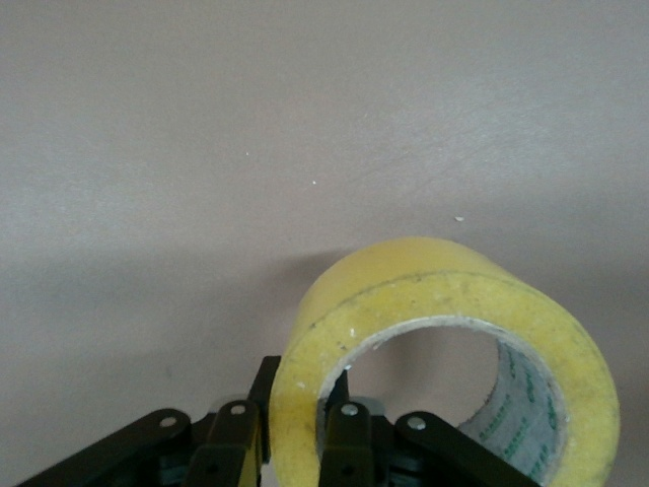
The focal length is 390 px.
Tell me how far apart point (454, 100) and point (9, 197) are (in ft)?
0.825

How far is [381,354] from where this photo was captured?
0.233m

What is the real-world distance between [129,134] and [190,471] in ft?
0.607

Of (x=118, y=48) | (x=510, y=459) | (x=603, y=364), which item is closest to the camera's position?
(x=603, y=364)

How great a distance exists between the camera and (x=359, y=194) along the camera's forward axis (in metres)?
0.224

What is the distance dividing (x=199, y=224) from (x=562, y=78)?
225 mm

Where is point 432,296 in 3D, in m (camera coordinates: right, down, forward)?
(0.030, 0.014, 0.114)

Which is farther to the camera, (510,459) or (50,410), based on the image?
(50,410)

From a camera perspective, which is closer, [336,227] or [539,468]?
[539,468]

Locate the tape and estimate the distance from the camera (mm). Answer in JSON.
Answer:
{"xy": [436, 304], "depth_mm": 115}

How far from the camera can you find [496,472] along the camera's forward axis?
0.301 ft

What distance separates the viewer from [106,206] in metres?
0.215

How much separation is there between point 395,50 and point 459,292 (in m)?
0.162

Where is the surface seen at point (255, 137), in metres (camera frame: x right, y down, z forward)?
(-0.040, -0.061, 0.217)

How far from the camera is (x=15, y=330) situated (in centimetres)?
21.8

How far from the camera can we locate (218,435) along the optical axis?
106 mm

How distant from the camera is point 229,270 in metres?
0.223

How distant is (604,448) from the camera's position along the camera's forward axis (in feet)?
0.399
